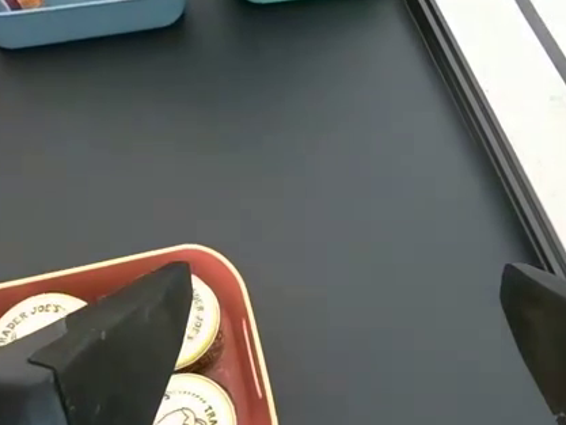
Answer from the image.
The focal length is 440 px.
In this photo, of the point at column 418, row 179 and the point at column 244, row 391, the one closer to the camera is the point at column 244, row 391.
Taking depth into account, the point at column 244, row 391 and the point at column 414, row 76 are 33 cm apart.
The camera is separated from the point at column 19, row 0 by 39 cm.
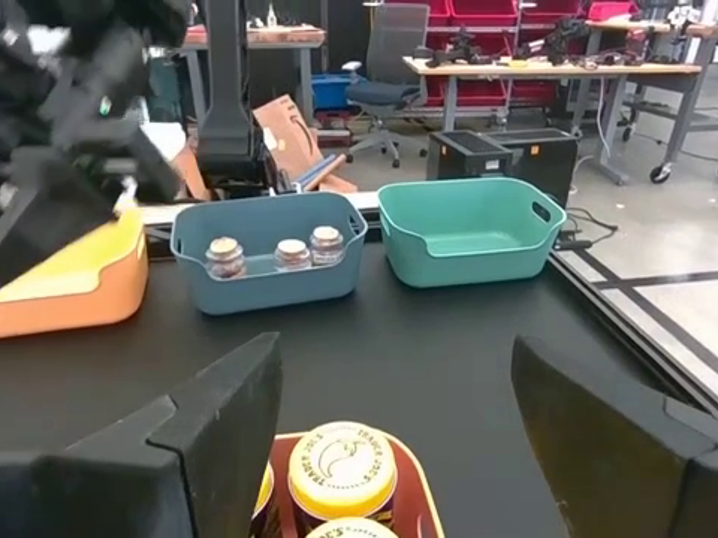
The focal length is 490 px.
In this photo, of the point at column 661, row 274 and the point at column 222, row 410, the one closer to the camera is the point at column 222, row 410.
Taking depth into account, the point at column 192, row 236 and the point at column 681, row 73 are 377 cm apart.
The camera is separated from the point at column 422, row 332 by 49 cm.
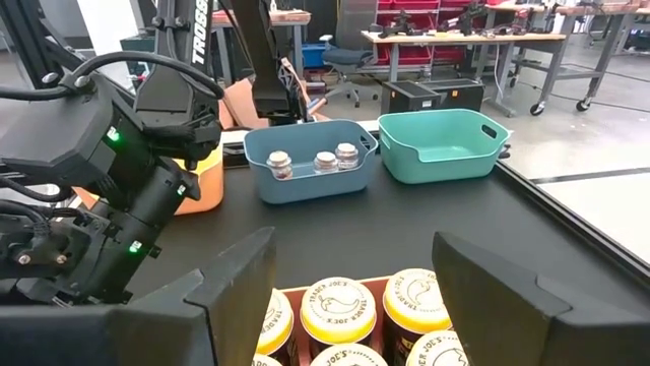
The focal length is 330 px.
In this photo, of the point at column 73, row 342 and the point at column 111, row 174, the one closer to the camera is the point at column 73, row 342.
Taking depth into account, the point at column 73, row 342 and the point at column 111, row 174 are 22 cm apart.
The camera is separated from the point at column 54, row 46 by 49 cm.
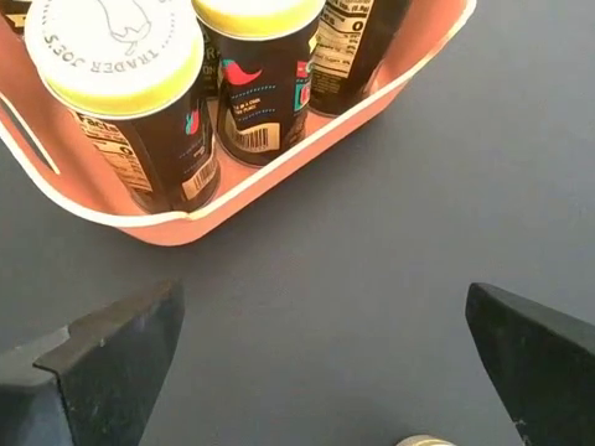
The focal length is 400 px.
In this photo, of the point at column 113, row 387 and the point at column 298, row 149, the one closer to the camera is the point at column 113, row 387.
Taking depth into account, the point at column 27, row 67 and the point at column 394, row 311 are 22 cm apart.
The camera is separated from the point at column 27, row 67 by 19 cm.
